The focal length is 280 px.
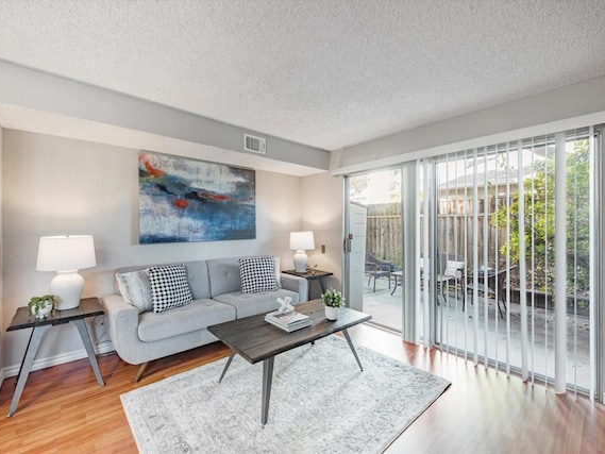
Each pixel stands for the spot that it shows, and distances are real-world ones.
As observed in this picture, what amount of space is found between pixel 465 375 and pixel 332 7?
2923 mm

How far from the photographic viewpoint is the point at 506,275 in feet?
8.48

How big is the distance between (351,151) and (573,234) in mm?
2415

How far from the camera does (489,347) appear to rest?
2.71 meters

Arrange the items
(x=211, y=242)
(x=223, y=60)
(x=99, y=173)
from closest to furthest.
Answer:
1. (x=223, y=60)
2. (x=99, y=173)
3. (x=211, y=242)

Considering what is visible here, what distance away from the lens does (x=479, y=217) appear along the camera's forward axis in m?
2.72

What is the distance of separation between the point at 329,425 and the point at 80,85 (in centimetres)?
310

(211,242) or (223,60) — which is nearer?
(223,60)

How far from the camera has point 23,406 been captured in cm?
196

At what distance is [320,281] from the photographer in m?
4.25

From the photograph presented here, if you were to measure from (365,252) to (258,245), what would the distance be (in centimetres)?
151

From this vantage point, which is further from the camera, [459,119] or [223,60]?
[459,119]

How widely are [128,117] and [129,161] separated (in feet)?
2.25

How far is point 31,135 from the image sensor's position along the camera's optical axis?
244 centimetres

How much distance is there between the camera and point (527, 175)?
249 centimetres

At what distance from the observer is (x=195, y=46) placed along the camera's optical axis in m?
1.74

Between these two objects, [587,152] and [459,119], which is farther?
[459,119]

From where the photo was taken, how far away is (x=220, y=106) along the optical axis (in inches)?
103

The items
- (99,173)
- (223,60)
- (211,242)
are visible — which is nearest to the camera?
(223,60)

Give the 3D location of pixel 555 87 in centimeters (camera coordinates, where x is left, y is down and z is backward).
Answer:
(-200, -110, -235)

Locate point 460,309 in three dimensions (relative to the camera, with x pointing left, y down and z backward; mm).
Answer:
(-1546, 816, -2868)

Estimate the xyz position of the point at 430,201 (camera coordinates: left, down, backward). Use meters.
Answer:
(-1.37, -0.27, -3.14)

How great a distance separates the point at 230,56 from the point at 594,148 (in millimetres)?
2759
